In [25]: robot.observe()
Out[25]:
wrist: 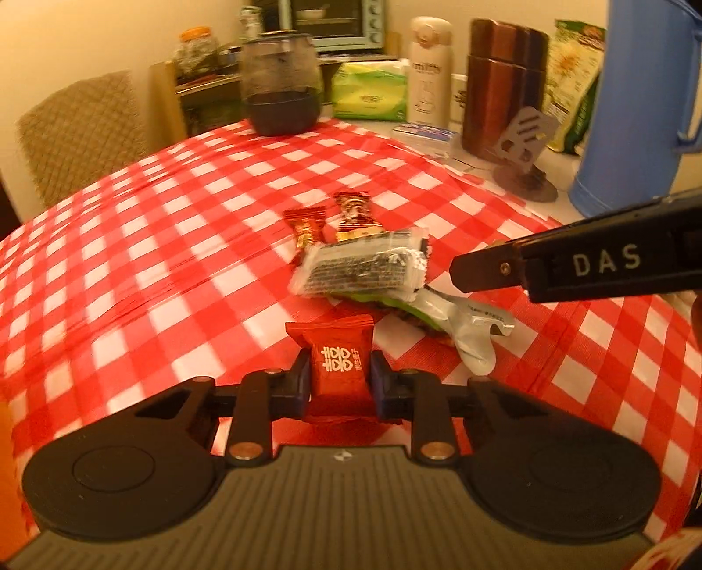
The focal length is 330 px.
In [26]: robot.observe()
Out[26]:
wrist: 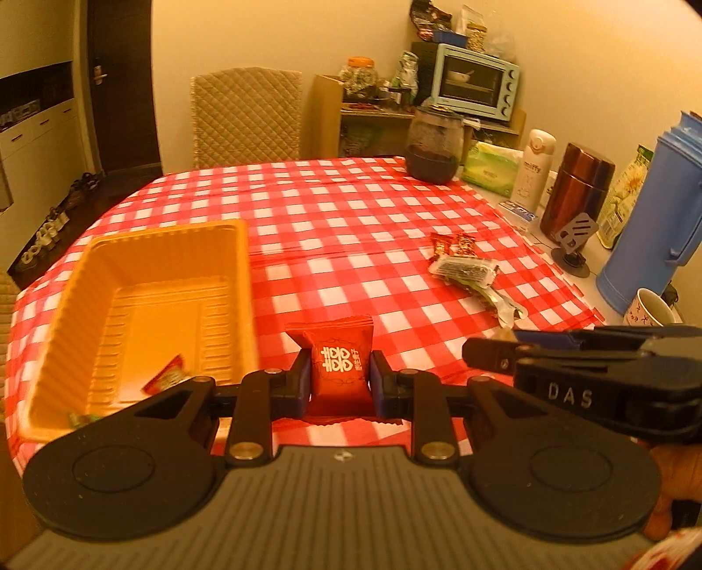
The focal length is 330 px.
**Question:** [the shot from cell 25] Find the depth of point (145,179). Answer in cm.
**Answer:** 40.0 cm.

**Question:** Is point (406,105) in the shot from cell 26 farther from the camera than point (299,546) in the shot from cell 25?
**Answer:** Yep.

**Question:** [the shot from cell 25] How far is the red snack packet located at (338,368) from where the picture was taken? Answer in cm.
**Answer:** 13.5 cm.

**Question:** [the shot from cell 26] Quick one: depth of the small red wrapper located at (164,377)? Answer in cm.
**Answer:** 24.9 cm.

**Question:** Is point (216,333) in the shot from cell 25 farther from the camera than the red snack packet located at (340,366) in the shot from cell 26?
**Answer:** Yep.

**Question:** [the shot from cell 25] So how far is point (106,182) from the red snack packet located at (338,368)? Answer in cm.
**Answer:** 51.0 cm.

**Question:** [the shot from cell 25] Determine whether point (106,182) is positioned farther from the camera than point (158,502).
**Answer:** Yep.

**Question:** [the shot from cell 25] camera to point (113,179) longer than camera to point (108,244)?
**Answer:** Yep.

